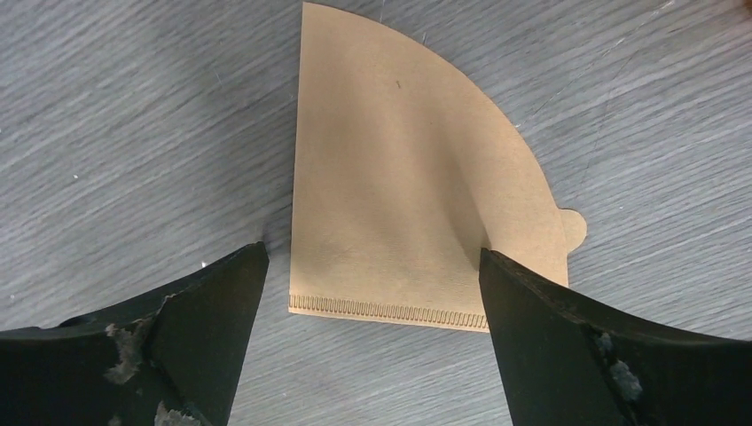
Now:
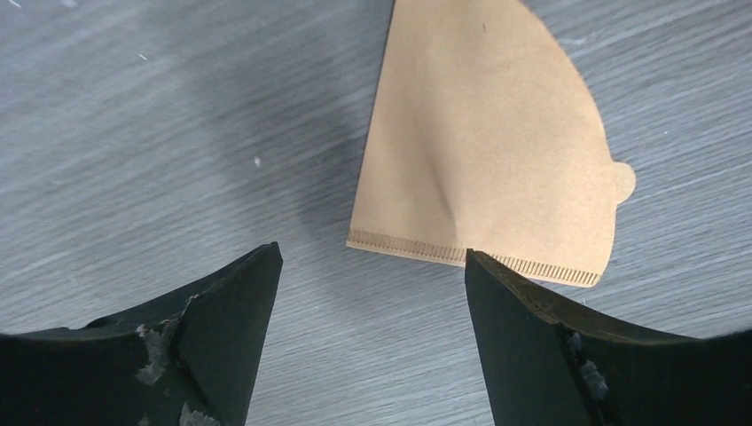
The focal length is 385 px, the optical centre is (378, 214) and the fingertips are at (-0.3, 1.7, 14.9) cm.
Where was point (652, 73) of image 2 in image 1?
[598, 150]
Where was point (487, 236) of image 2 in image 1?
[433, 293]
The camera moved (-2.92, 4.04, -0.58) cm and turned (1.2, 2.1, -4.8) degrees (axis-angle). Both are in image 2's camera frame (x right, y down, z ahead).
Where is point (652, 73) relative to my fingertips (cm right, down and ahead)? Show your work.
In image 1: (598, 150)
Lens distortion: small
Corrected for the turn = (598, 150) rotated by (-1.2, -2.1, 4.8) degrees = (583, 177)
Parallax in y = 177 - 73 = 104 px
Pixels from centre = 177 - 214 = -37 px
Depth = (focal length · move down - pixels from centre · move ahead) / parallax = (385 · 4.04 - (-37) · (-0.58)) / 104 = (1555.4 - 21.46) / 104 = 1533.94 / 104 = 14.7 cm
Right of the camera ≈ 10.6 cm
Down from the camera ≈ -5.5 cm
From the fingertips = (right, down, depth) - fingertips = (10.6, -5.5, 14.7) - (-0.3, 1.7, 14.9) = (10.9, -7.2, -0.2) cm
Between the fingers? no
